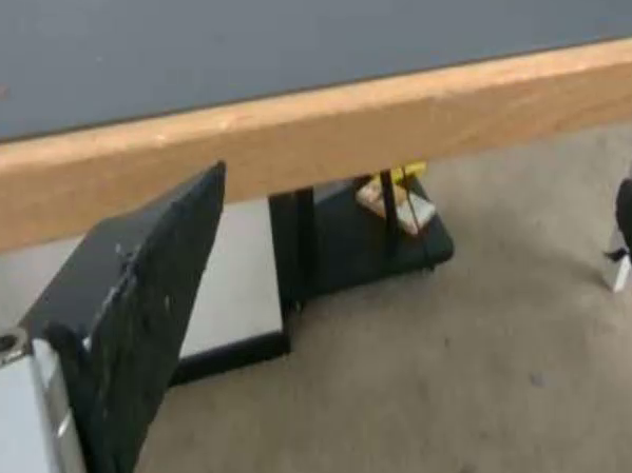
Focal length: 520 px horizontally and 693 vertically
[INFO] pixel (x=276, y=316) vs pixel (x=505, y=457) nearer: pixel (x=505, y=457)
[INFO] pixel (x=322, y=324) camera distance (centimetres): 121
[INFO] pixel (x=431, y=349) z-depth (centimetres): 113
